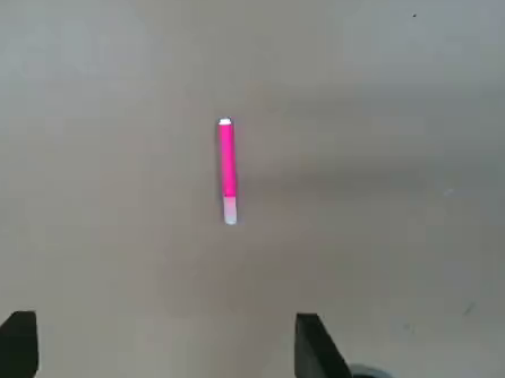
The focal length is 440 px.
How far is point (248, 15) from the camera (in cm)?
51.2
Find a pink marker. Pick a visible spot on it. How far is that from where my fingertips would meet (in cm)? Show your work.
Where the fingertips would meet: at (169, 319), depth ~ 15.6 cm
Pink marker: at (227, 172), depth ~ 54.6 cm
Forward = object depth - fingertip depth = 54.6 - 15.6 = 39.0 cm
Right of the fingertips ~ 5.1 cm
Down from the fingertips ~ -5.6 cm
Total distance = sqrt(forward**2 + right**2 + down**2) = sqrt(39.0**2 + 5.1**2 + (-5.6)**2) = 39.7 cm
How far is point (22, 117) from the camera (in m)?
0.542
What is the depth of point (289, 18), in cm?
51.2
